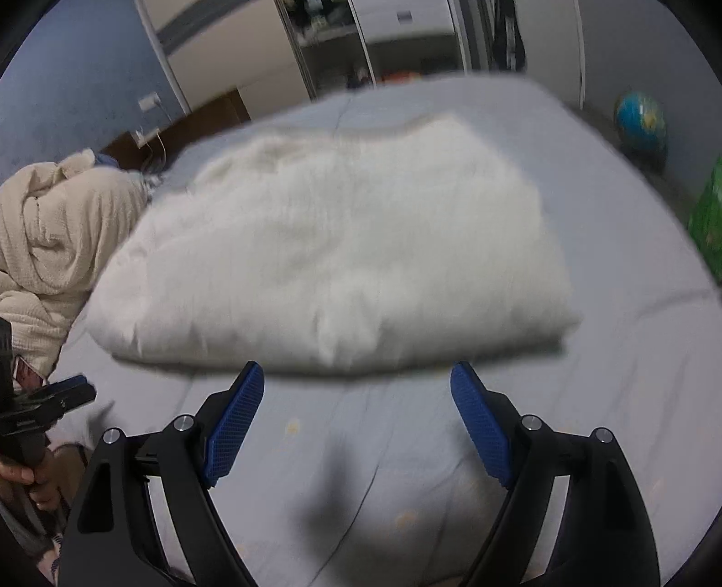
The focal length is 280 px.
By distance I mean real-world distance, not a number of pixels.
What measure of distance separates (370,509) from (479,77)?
1114mm

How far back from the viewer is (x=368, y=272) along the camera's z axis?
18.1cm

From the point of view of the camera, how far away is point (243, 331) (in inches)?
7.70

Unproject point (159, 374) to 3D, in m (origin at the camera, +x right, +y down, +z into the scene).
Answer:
(-0.241, 0.096, 0.262)

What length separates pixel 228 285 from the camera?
196 millimetres

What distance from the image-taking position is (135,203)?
2.151ft

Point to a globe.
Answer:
(640,126)

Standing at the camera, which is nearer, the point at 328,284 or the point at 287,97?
the point at 328,284

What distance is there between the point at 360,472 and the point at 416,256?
0.15 m

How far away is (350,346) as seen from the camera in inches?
7.23

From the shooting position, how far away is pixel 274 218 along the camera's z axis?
0.20 meters

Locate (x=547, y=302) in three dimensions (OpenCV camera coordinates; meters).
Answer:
(0.123, 0.006, 0.156)

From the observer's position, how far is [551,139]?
36.4 centimetres

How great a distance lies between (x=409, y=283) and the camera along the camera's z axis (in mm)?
176

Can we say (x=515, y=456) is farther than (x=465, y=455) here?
No

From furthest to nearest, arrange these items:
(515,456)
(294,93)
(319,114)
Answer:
(294,93) > (319,114) > (515,456)

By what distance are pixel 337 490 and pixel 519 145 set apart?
1.701 feet

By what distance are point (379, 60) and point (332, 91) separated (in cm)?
39.8
